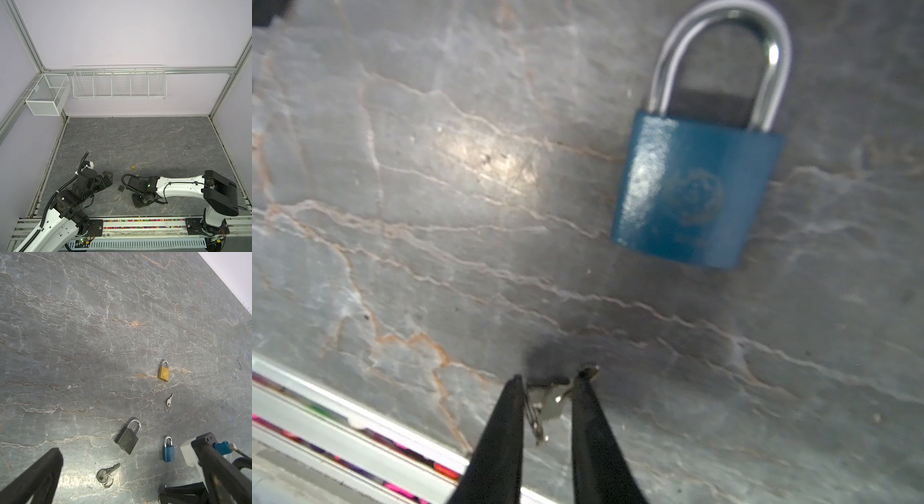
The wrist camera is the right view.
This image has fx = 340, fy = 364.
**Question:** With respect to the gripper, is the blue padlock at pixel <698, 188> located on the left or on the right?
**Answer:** right

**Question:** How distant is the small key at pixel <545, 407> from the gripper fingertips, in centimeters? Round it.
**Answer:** 1cm

